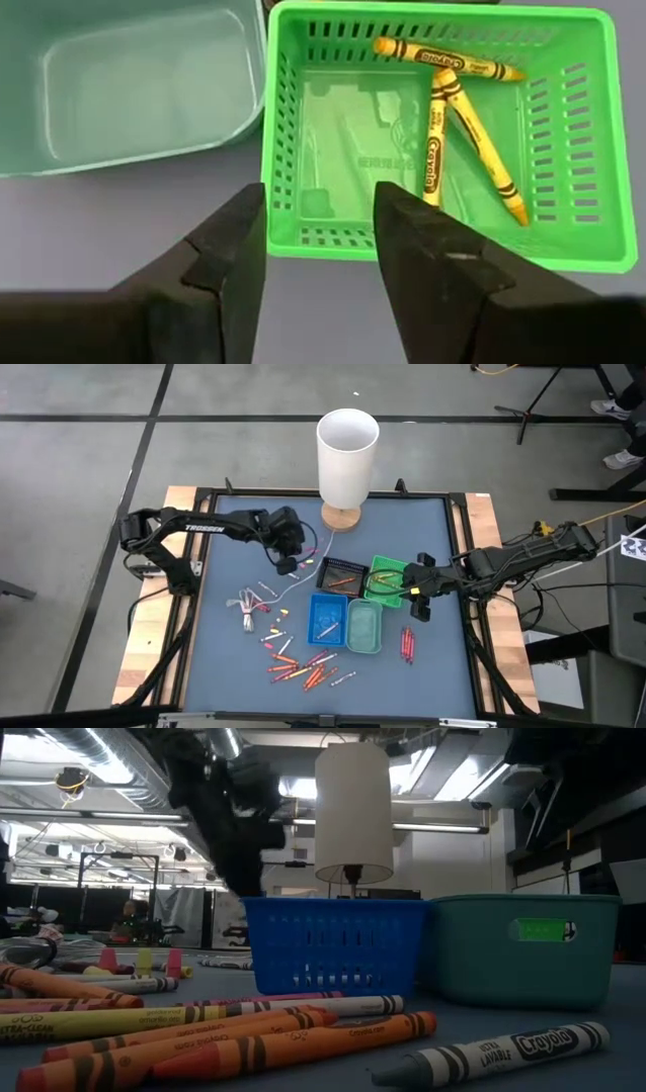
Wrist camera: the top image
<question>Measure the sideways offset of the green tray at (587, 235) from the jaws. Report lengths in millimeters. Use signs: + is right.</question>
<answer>126</answer>
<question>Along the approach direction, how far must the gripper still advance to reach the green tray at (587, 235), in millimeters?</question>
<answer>71</answer>
